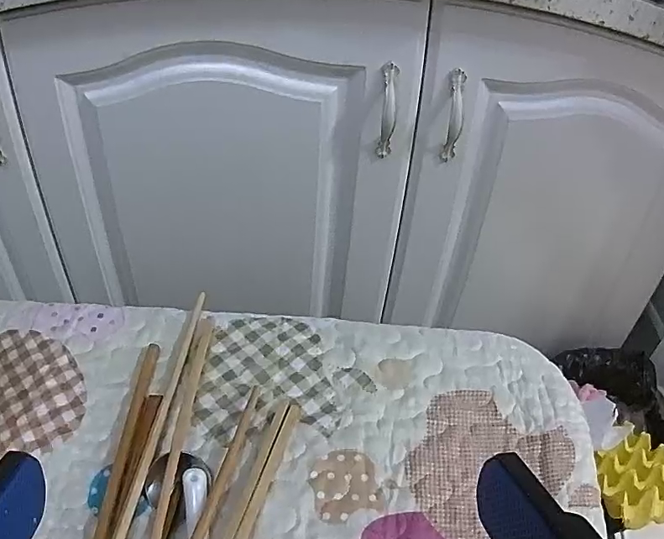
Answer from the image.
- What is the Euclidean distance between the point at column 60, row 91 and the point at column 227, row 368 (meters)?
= 0.363
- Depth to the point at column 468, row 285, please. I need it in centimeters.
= 69.0
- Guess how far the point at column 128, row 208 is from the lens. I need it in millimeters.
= 584
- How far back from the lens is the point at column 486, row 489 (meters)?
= 0.106
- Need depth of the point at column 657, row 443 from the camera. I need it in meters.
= 0.616
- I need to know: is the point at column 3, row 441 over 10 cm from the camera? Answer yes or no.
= Yes
